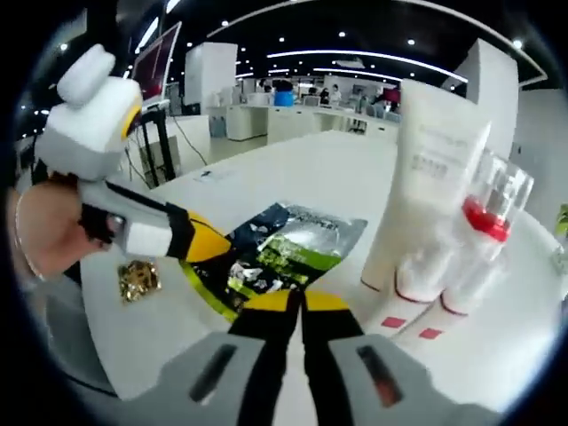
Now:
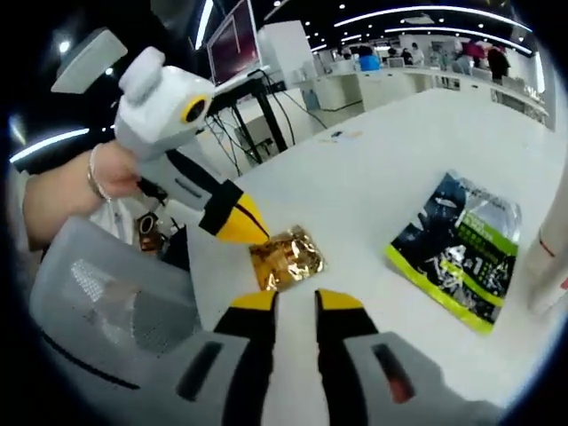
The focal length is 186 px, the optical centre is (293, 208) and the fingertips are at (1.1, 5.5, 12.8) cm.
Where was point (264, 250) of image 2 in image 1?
[126, 271]
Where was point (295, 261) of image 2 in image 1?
[142, 281]
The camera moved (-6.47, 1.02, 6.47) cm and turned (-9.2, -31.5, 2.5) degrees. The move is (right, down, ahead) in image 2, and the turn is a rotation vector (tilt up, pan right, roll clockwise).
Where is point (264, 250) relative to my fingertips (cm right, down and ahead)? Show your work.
Match in image 1: (126, 271)
Lens distortion: too large to triangulate
Depth by eye: about 18.3 cm
Right of the camera = (x - centre x) * depth / focal length = (264 - 293) * 18.3 / 186 = -2.9 cm
Down from the camera = (y - centre y) * depth / focal length = (250 - 208) * 18.3 / 186 = 4.1 cm
Offset = (right, down, depth) - fingertips = (-2.9, 4.1, 18.3) - (1.1, 5.5, 12.8) = (-4.0, -1.4, 5.5) cm
If I closed now, would that point be between the fingertips? no
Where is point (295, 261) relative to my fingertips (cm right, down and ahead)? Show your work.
Match in image 1: (142, 281)
Lens distortion: too large to triangulate
Depth by eye: about 16.2 cm
Right of the camera = (x - centre x) * depth / focal length = (295 - 293) * 16.2 / 186 = 0.2 cm
Down from the camera = (y - centre y) * depth / focal length = (261 - 208) * 16.2 / 186 = 4.6 cm
Offset = (right, down, depth) - fingertips = (0.2, 4.6, 16.2) - (1.1, 5.5, 12.8) = (-0.9, -0.9, 3.4) cm
If I closed now, would that point be between the fingertips? no
